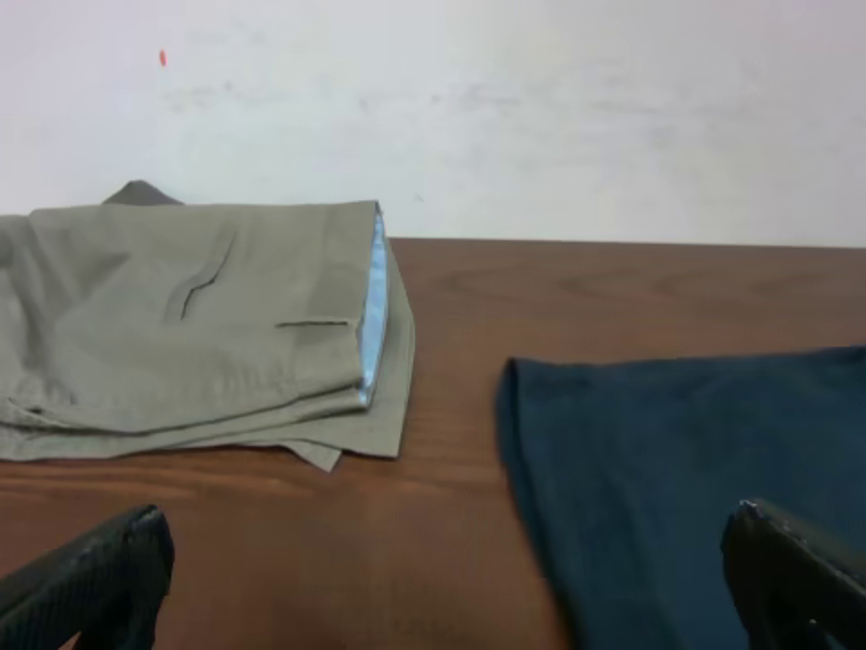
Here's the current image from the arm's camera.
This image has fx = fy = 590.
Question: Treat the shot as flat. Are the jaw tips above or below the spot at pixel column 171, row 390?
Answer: below

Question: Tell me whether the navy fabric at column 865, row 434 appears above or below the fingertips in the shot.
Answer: above

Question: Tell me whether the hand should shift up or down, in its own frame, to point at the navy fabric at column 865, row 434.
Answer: down

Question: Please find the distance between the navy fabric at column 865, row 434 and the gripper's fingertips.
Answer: 36.9 cm

